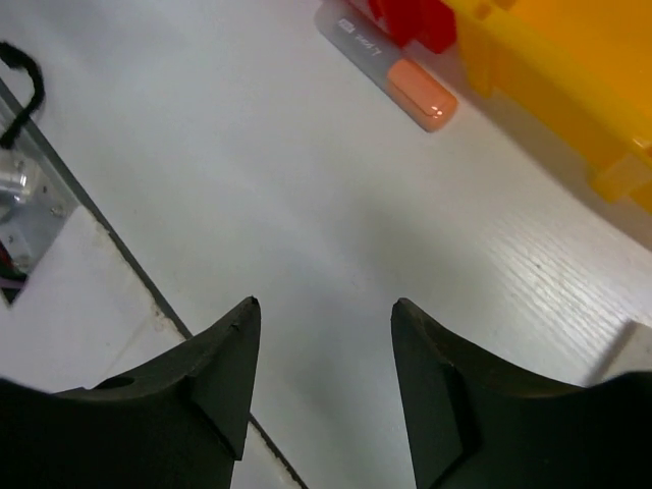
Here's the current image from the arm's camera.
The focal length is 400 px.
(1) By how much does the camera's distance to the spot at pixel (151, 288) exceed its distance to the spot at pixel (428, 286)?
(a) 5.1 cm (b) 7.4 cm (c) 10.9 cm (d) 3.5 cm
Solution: (b) 7.4 cm
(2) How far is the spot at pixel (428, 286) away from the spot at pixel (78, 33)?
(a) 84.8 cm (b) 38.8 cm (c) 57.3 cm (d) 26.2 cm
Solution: (b) 38.8 cm
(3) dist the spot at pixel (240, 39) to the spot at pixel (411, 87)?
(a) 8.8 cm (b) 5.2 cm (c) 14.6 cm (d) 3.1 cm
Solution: (c) 14.6 cm
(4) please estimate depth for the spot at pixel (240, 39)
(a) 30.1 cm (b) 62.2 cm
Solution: (a) 30.1 cm
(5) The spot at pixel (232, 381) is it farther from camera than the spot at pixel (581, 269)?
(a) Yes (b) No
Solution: (b) No
